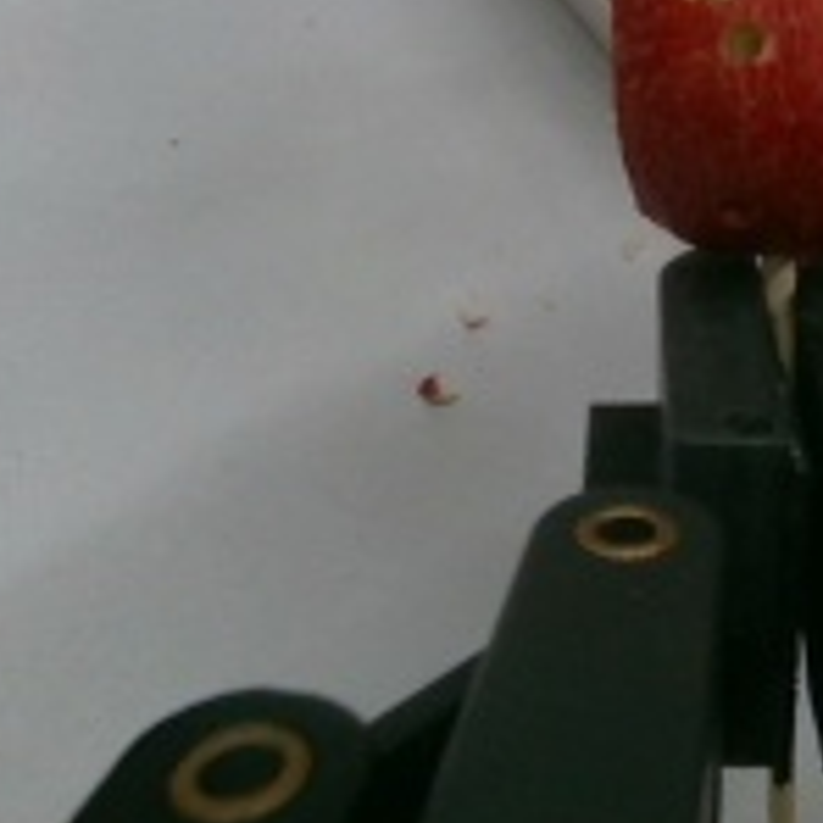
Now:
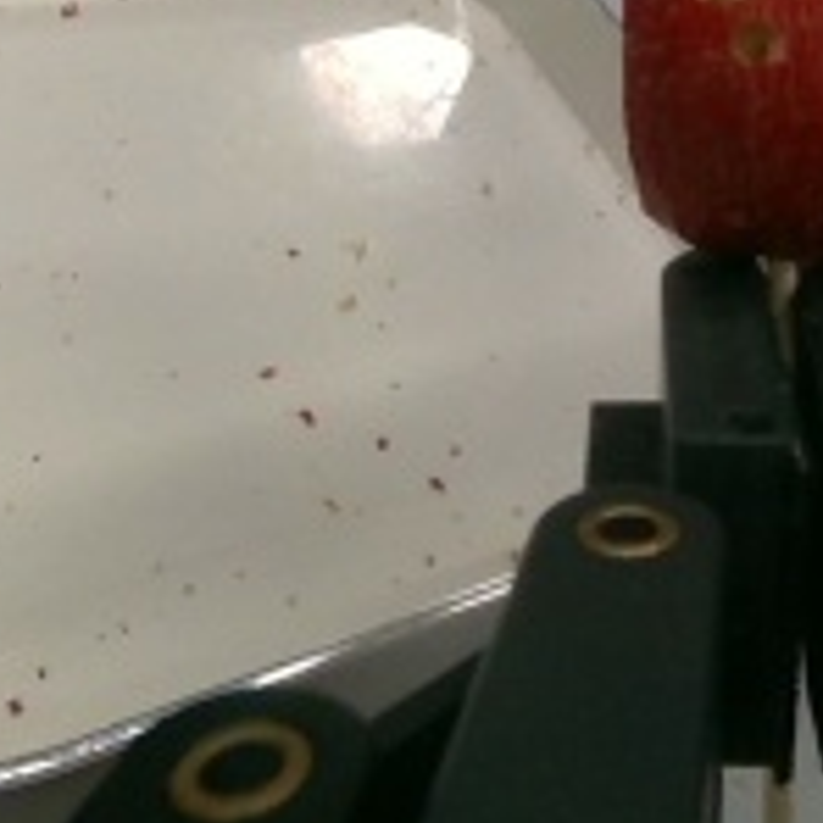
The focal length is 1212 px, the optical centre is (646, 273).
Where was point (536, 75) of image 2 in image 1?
out of view
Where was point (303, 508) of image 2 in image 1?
out of view
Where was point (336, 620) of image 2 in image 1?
out of view
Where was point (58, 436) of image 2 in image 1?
out of view
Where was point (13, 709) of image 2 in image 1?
out of view
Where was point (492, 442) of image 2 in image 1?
out of view
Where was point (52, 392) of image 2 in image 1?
out of view
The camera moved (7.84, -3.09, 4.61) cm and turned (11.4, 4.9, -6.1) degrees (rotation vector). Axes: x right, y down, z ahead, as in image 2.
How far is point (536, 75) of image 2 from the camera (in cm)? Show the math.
In image 1: out of view, so can't triangulate
Depth by eye: about 23.4 cm
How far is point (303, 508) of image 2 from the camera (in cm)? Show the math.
In image 1: out of view, so can't triangulate
Depth by eye: about 15.3 cm
